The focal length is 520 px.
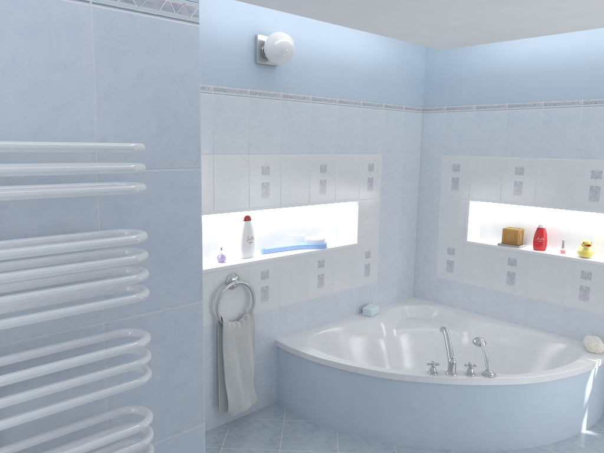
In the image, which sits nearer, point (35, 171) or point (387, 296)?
point (35, 171)

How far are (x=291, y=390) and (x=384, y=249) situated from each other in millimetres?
1372

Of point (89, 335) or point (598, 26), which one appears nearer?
point (89, 335)

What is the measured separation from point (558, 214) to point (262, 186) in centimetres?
215

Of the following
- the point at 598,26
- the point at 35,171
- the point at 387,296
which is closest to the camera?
the point at 35,171

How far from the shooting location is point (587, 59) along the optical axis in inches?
132

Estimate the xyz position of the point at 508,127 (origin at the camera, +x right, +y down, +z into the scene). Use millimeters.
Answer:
(1486, -714, 3759)

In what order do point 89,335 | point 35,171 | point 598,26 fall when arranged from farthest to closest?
point 598,26
point 89,335
point 35,171

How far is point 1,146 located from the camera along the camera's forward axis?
2.79 feet

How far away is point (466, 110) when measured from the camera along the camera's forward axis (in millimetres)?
3991

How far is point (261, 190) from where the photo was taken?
10.6ft

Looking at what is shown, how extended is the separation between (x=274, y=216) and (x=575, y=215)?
2.11 m

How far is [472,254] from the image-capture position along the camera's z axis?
4064mm

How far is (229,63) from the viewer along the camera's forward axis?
2.96 meters

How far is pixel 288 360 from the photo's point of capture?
3397 mm

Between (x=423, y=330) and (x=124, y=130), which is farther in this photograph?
(x=423, y=330)

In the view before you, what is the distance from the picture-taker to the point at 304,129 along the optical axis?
341 centimetres

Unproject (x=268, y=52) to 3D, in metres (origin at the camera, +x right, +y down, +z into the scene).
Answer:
(-0.19, -0.99, 2.98)

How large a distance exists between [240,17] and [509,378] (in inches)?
100

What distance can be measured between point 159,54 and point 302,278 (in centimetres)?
254

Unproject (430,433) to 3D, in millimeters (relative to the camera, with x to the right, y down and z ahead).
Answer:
(739, 1195, 3015)

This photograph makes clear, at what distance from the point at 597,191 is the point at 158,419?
3.16 metres

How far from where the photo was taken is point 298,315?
3587 mm
